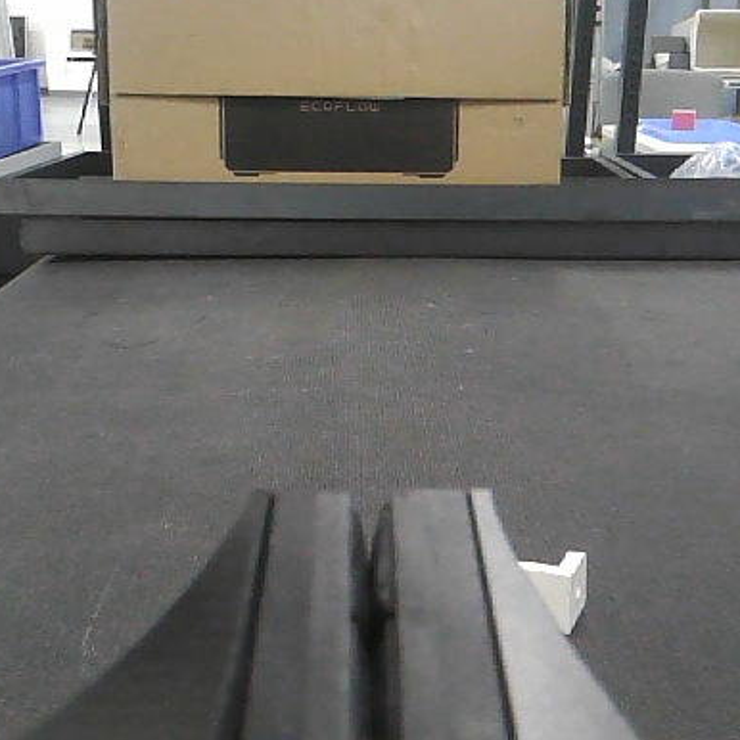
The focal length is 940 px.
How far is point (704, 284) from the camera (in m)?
0.869
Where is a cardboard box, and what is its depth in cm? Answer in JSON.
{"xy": [388, 75], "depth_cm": 93.4}
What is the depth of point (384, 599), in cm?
9.0
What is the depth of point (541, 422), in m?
0.579
